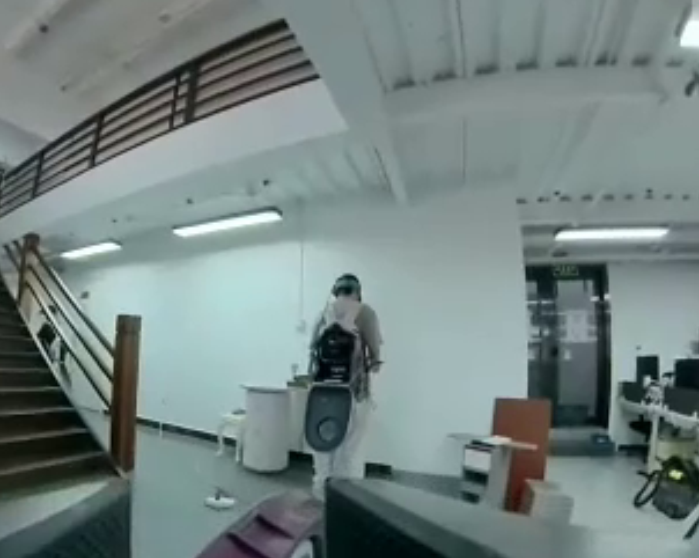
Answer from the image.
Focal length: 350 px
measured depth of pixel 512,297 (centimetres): 295
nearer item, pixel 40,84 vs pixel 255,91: pixel 255,91
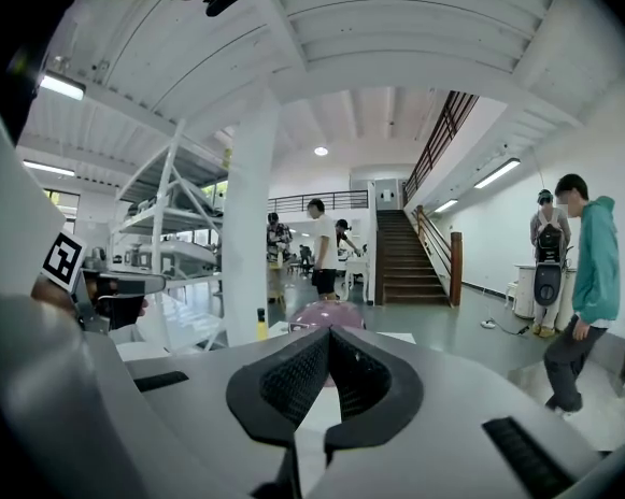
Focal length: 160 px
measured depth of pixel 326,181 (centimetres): 692
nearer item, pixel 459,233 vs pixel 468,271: pixel 459,233
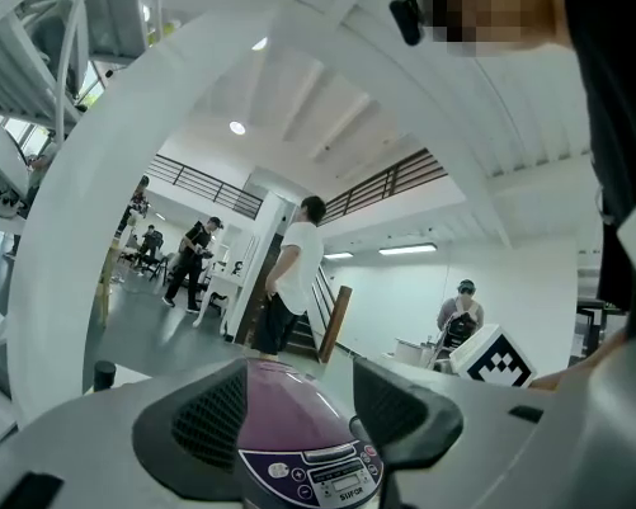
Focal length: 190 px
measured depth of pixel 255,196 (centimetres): 668
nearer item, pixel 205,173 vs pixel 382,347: pixel 382,347
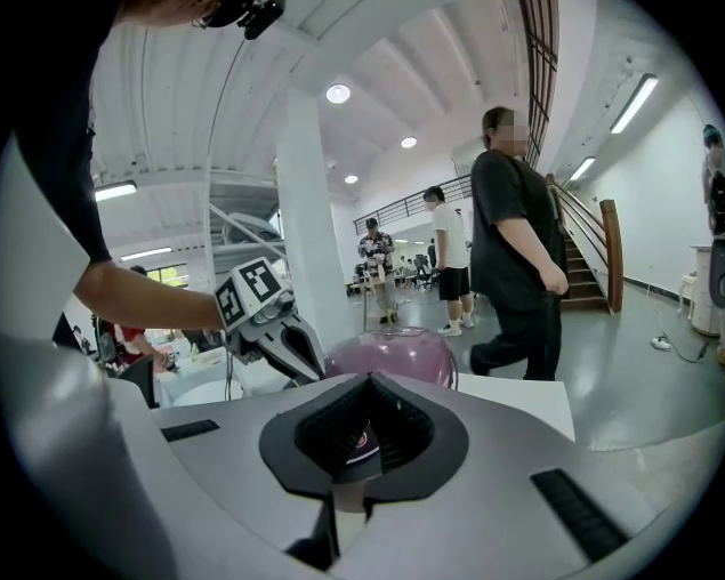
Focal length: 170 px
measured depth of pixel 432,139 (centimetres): 491
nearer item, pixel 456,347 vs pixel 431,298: pixel 456,347
